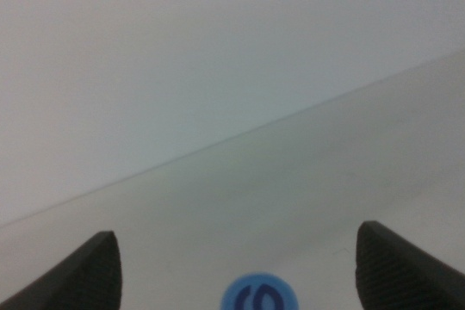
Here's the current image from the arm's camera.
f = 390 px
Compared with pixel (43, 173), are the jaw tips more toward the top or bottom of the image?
bottom
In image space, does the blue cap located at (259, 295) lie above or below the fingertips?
below
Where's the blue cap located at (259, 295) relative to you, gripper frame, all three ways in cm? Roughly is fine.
3 cm to the right, then 18 cm down, then 19 cm forward
